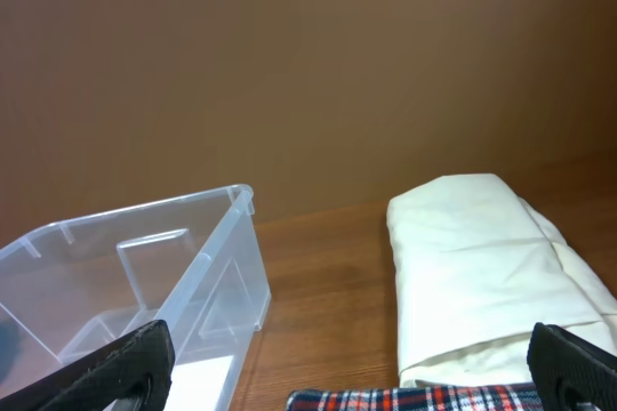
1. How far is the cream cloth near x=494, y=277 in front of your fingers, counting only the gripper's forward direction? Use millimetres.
around 203 mm
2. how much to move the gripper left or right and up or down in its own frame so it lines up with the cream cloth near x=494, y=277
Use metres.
right 0.119 m, down 0.127 m
